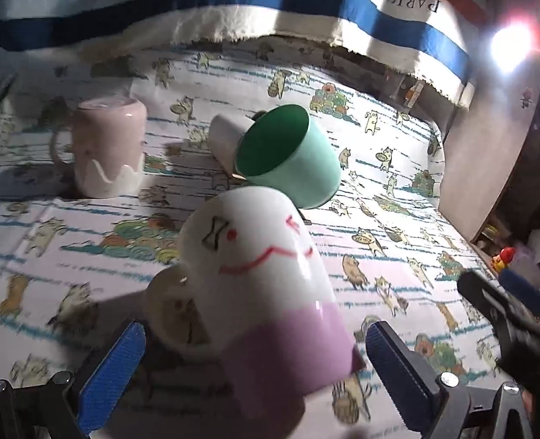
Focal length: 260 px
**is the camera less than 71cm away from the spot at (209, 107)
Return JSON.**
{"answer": true}

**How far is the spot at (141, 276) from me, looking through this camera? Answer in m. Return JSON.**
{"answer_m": 0.170}

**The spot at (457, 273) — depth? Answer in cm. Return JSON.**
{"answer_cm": 30.2}

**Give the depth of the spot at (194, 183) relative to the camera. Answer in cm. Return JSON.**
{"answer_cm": 29.5}

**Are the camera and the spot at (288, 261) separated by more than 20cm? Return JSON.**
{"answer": false}

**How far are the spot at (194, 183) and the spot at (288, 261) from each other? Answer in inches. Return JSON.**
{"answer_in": 8.4}

